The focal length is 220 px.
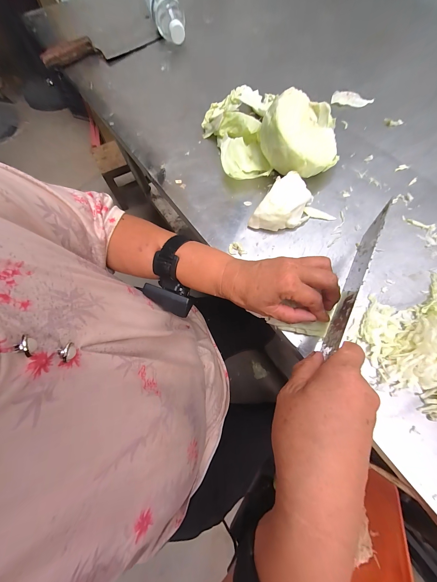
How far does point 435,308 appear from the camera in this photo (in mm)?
286

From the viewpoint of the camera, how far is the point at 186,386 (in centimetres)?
30.5

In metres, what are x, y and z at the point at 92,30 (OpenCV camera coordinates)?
(-0.336, -0.694, 0.593)

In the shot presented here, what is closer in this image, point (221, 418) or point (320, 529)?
point (320, 529)

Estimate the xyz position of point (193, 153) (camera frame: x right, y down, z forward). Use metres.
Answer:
(-0.046, -0.248, 0.403)

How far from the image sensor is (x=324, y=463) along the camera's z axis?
135 mm

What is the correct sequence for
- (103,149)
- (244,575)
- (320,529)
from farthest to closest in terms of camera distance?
(103,149) → (244,575) → (320,529)

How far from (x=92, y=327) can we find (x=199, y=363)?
210 mm

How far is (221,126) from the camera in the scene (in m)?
0.39

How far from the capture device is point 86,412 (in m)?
0.17

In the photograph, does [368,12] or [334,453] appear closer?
[334,453]

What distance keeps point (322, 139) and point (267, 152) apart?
8.9cm

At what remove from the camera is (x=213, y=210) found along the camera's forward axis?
1.189 feet

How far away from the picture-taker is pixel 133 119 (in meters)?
0.45

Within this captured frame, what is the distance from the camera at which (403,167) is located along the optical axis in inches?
15.32

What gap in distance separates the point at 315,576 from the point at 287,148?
15.87 inches

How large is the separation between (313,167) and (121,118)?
0.40m

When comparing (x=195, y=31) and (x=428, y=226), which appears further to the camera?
(x=195, y=31)

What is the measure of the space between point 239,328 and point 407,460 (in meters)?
0.44

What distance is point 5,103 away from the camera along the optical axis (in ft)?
5.68

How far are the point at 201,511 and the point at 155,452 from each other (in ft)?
0.94

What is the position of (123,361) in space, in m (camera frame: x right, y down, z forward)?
(-0.092, 0.069, 0.216)

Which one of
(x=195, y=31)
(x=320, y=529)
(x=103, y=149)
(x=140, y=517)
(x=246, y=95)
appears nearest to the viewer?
(x=320, y=529)
